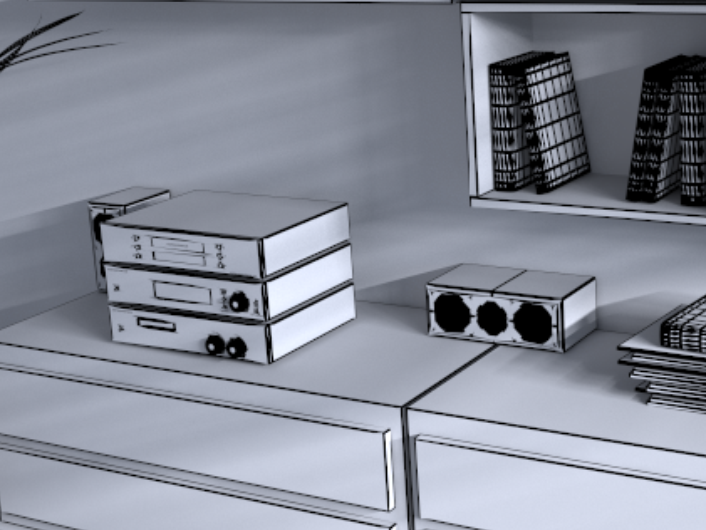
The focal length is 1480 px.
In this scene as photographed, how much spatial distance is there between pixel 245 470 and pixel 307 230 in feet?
1.69

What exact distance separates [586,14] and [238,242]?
0.85 meters

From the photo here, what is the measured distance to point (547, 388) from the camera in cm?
287

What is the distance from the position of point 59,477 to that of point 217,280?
2.07ft

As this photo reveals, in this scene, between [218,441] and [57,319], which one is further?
[57,319]

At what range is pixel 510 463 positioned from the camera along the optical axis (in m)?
2.70

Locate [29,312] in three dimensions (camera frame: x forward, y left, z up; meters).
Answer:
(4.15, 0.88, -0.13)

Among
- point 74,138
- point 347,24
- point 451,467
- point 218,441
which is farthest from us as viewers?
point 74,138

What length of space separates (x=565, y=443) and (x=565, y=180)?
591 millimetres

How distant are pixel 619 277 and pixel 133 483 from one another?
114 cm

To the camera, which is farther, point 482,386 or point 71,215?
point 71,215

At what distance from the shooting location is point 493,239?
3.27 m

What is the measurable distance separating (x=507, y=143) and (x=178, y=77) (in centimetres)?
104

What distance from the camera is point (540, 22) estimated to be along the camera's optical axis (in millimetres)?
3053

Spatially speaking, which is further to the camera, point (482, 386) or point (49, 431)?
point (49, 431)

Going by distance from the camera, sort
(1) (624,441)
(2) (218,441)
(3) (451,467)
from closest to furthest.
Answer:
(1) (624,441) < (3) (451,467) < (2) (218,441)

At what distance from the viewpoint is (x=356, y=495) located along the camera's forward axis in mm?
2923

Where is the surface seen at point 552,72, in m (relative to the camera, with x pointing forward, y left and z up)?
(2.96, -0.40, 0.39)

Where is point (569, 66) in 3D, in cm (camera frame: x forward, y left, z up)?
(302, -45, 41)

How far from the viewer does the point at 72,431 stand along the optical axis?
10.9 ft

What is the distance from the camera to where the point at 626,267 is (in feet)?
10.2

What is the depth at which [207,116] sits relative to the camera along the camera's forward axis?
363 centimetres

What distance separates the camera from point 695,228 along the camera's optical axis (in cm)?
300
